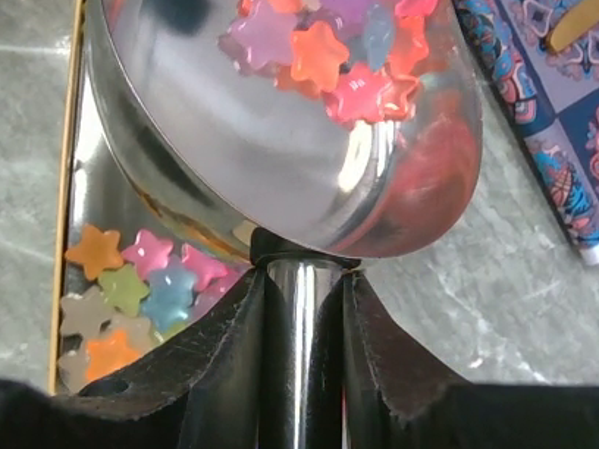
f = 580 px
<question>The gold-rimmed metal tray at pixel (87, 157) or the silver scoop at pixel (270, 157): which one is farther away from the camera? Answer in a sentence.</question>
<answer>The gold-rimmed metal tray is deeper.</answer>
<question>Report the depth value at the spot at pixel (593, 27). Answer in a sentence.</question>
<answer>Its depth is about 35.8 cm.</answer>
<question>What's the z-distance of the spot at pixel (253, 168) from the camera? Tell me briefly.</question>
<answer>Roughly 15.4 cm.</answer>
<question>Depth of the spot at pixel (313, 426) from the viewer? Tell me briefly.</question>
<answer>Roughly 12.2 cm.</answer>
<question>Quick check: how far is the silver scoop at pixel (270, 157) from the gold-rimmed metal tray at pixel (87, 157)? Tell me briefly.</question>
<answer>Approximately 12.1 cm.</answer>
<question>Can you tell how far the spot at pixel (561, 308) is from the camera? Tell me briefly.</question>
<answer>Around 32.8 cm.</answer>
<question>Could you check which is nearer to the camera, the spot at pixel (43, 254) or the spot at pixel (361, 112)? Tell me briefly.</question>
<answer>The spot at pixel (361, 112).</answer>
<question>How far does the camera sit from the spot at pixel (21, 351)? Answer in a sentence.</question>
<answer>I'd estimate 23.3 cm.</answer>
